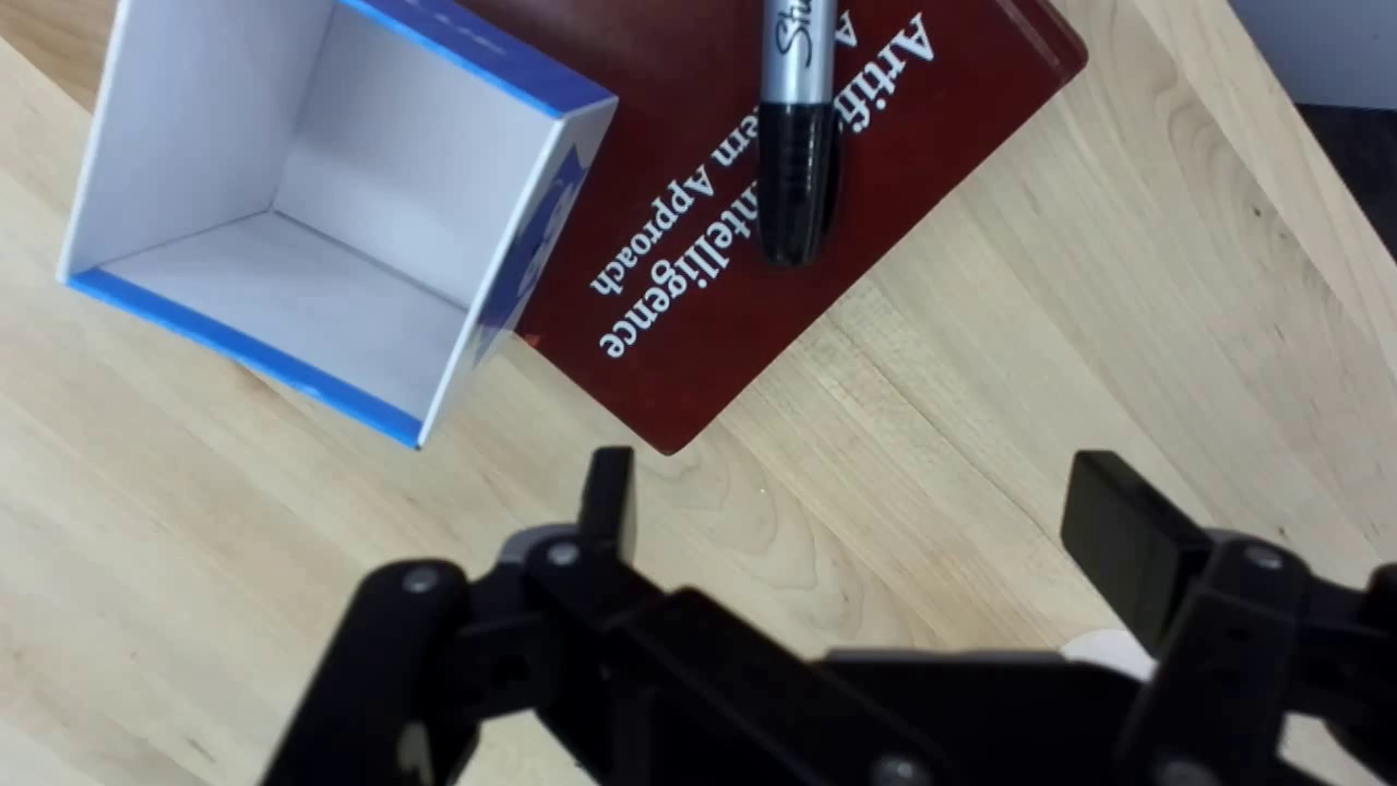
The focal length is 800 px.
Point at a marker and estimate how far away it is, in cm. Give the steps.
Location: (798, 142)
Edge pixels: (757, 133), (838, 133)
Span in pixels = 838 - 757 = 81 px
True span ≈ 2.4 cm
Distance = focal length · true span / span in pixels = 800 · 2.4 / 81 = 23.7 cm
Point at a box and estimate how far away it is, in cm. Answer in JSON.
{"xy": [415, 164], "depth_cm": 26.1}
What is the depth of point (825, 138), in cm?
23.9
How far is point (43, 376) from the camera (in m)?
0.332
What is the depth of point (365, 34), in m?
0.247
